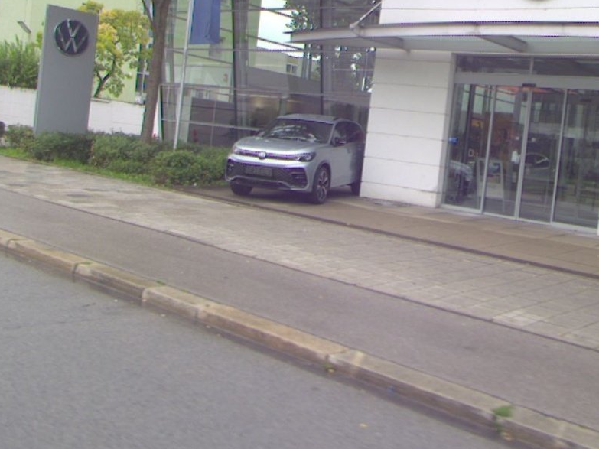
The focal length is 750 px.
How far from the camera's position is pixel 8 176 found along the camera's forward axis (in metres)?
15.3

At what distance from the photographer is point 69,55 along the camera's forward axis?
65.9 ft

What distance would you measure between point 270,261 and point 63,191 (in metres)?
6.15

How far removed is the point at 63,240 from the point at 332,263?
311 centimetres

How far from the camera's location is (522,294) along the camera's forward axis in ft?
26.2

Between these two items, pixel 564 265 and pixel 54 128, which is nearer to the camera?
pixel 564 265

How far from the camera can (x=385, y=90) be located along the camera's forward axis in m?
16.0

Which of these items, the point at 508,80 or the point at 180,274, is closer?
the point at 180,274

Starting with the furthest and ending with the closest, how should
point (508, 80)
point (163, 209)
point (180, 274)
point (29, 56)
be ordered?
1. point (29, 56)
2. point (508, 80)
3. point (163, 209)
4. point (180, 274)

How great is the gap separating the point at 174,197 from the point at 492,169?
6901 mm

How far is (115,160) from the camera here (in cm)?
1737

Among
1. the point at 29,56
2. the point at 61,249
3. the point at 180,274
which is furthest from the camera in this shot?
the point at 29,56

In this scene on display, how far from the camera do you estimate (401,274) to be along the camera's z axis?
8.62 m

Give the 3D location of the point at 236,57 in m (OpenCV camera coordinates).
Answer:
(-1.82, -4.70, 22.12)

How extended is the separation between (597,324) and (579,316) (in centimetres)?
25

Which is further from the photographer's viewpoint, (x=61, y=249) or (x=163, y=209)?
(x=163, y=209)

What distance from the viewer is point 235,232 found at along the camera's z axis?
10646mm

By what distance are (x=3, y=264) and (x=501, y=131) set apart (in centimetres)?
1287

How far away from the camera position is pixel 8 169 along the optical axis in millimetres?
16596

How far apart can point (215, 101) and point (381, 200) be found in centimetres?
1160

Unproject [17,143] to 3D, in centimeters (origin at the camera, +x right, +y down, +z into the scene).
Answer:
(-760, -217, 2162)

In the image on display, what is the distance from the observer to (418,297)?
7493mm

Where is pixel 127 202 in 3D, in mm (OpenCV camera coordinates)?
(-2820, -382, 13028)
